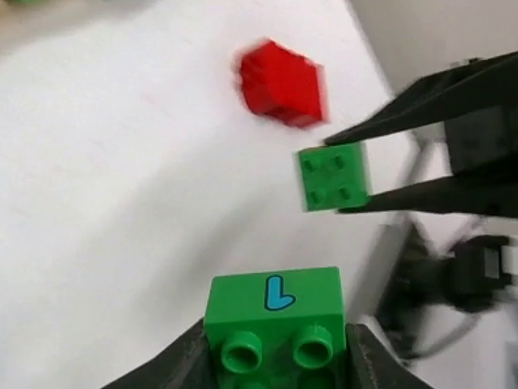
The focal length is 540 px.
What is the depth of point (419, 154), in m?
0.822
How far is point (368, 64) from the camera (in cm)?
72.4
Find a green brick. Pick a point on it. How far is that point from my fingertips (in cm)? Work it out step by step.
Where the fingertips would meet: at (284, 333), depth ≈ 14.9 cm
Green brick: at (276, 335), depth ≈ 12.1 cm
Ahead = object depth − fingertip depth = 12.1 − 14.9 = -2.8 cm
Right of the fingertips ≈ -0.1 cm
Down from the fingertips ≈ -0.3 cm
Distance = √(ahead² + right² + down²) = √((-2.8)² + (-0.1)² + (-0.3)²) = 2.8 cm
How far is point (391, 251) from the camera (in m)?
0.689
